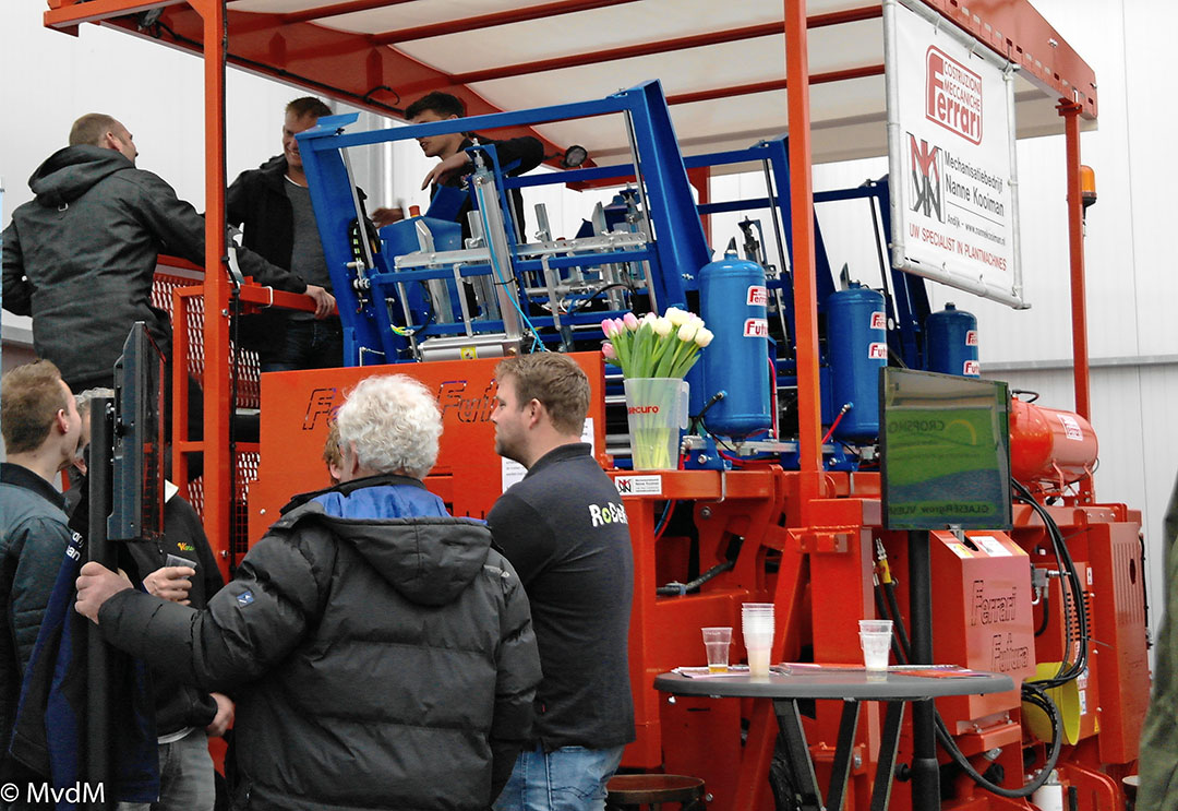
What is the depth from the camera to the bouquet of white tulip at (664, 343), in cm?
479.3
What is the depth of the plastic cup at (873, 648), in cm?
409.0
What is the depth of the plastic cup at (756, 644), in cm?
405.9
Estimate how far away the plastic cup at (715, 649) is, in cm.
419.1
